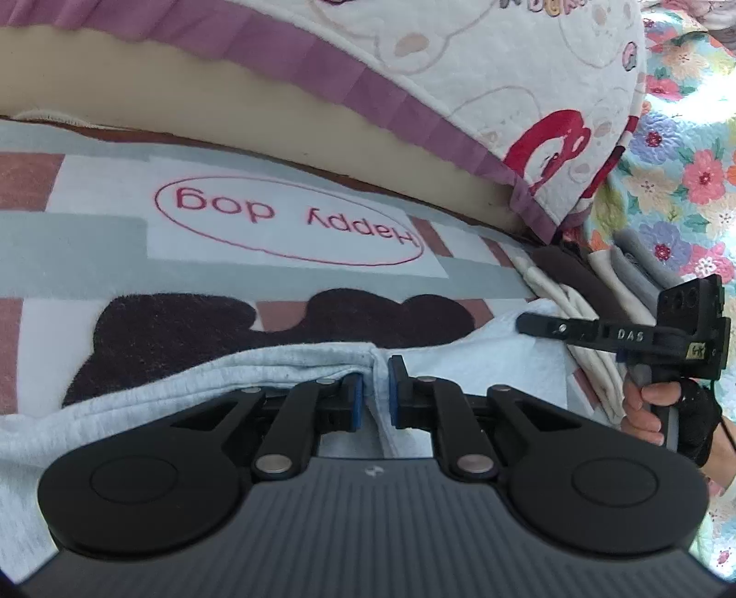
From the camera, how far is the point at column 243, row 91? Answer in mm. approximately 271 mm
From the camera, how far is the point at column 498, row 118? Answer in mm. approximately 413 mm
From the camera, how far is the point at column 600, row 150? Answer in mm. approximately 567 mm
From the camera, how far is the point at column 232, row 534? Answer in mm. approximately 40 mm
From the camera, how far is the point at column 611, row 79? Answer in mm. approximately 415 mm
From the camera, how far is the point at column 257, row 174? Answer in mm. approximately 263 mm
